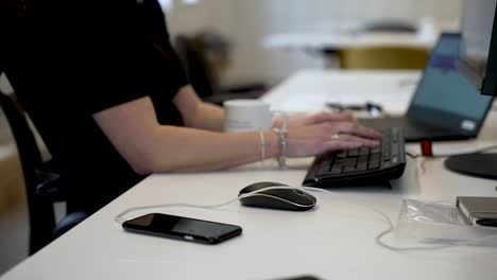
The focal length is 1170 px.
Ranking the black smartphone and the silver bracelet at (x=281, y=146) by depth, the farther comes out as the silver bracelet.
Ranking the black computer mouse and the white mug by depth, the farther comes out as the white mug.
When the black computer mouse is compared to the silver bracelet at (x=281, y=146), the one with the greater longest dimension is the black computer mouse.
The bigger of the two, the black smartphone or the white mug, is the black smartphone.
